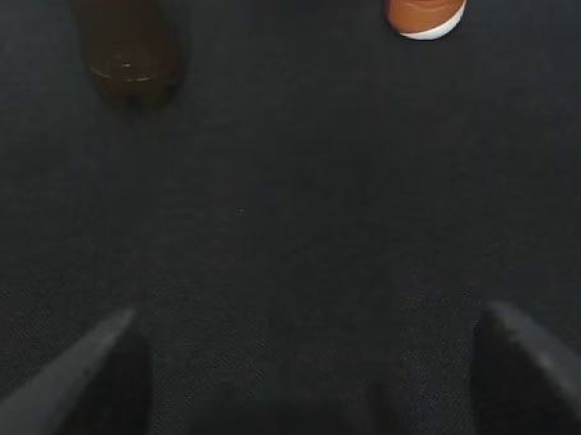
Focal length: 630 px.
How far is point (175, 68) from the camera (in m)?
0.357
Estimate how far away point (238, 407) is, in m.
0.255
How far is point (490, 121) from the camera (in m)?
0.342
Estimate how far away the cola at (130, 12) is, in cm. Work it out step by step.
True size ≈ 4.6 cm
Edges: (76, 28), (161, 4)
Size in the image = √((161 − 76)² + (28 − 4)²) = 88 px
Depth = focal length × true size / size in the image = 630 × 4.6 / 88 = 32.9 cm
